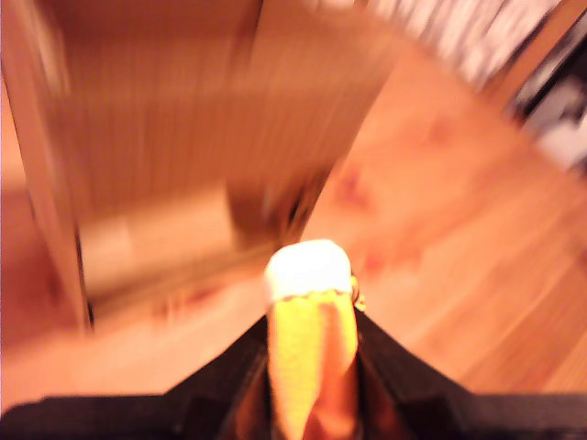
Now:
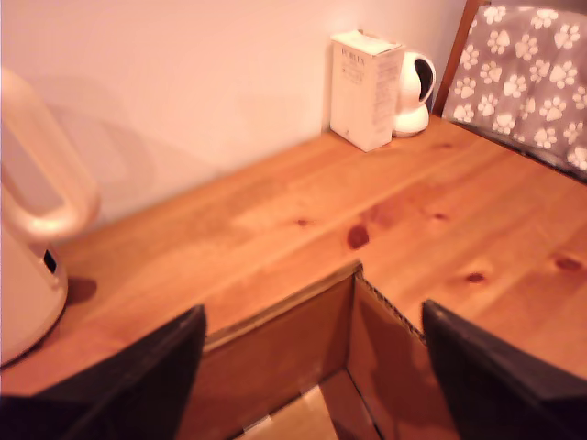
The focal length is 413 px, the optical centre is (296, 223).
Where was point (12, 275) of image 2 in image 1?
out of view
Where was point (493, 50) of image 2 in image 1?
out of view
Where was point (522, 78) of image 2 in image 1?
out of view
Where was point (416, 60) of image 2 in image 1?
out of view
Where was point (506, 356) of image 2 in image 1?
on the gripper
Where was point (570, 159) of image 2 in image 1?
[462, 65]
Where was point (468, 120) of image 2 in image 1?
[389, 14]
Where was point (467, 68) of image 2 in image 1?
out of view
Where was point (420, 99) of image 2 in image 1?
out of view
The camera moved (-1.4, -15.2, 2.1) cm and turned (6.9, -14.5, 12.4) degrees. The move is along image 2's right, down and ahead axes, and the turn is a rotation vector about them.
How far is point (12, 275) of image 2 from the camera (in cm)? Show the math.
Match in image 1: out of view, so can't triangulate
Depth: about 36.1 cm
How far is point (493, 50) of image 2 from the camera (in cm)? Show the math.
Match in image 1: out of view, so can't triangulate
Depth: about 61.9 cm
